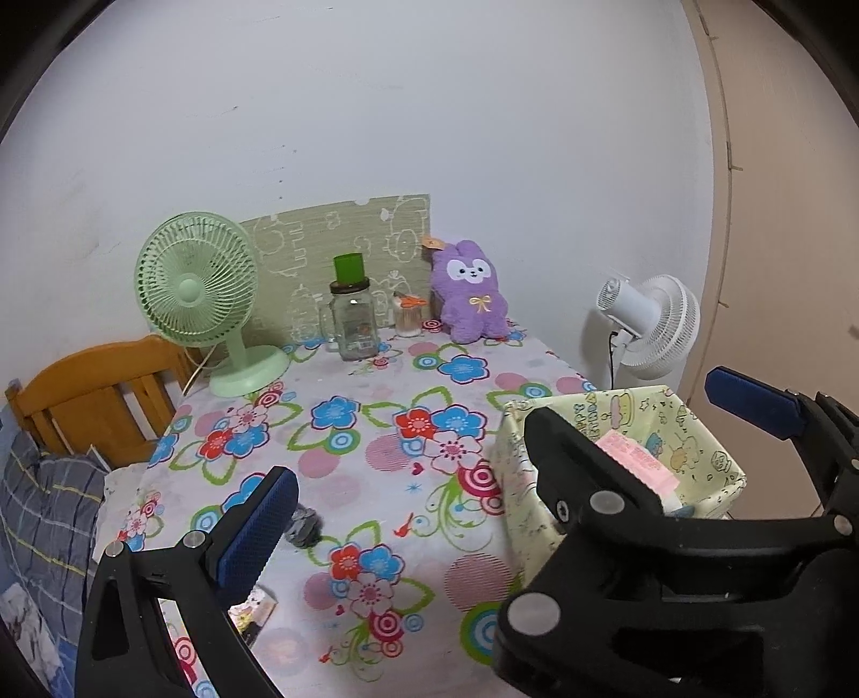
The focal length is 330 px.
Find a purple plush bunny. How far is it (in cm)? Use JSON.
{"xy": [473, 293], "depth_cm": 61.0}
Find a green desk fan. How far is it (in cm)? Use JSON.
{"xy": [196, 285], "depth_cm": 36.5}
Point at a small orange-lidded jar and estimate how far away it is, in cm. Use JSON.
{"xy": [407, 313], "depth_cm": 63.8}
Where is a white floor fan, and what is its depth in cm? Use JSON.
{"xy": [649, 321], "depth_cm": 68.2}
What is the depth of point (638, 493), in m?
0.057
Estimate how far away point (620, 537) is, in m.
0.047
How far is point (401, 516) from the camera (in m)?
0.304
